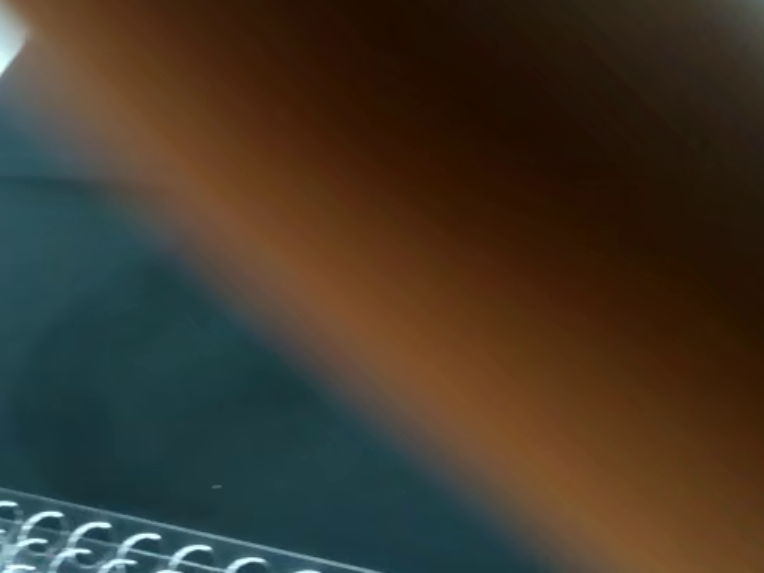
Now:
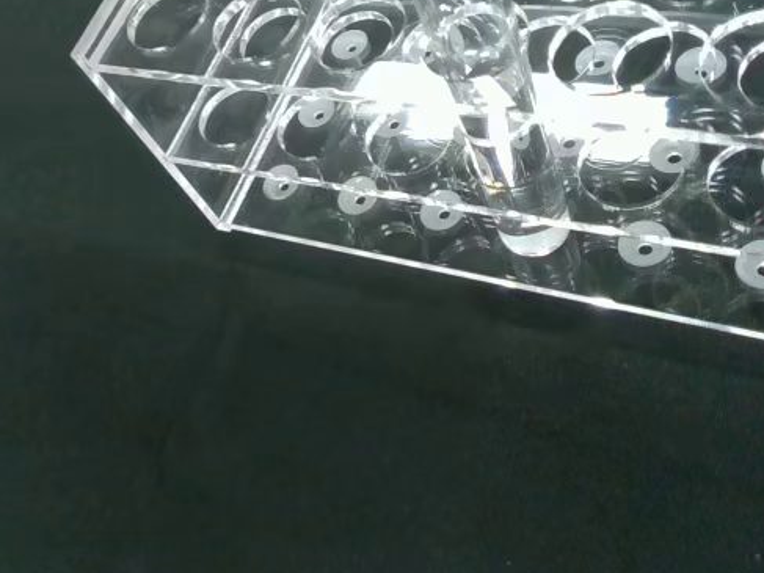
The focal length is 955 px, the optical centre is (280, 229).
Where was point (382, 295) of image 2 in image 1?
out of view
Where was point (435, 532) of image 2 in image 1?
out of view
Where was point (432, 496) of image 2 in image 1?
out of view
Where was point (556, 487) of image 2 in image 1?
out of view
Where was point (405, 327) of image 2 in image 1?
out of view
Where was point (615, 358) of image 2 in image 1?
out of view
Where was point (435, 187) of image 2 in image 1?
out of view
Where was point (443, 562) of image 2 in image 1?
out of view
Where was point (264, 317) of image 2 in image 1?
out of view
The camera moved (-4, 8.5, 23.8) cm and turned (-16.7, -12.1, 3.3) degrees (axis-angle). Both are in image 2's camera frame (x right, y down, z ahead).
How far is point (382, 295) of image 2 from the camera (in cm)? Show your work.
Same point in image 1: out of view, so can't triangulate
Depth by eye ≈ 23.6 cm
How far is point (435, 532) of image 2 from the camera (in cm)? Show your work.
Same point in image 1: out of view, so can't triangulate
Depth by eye ≈ 20.4 cm
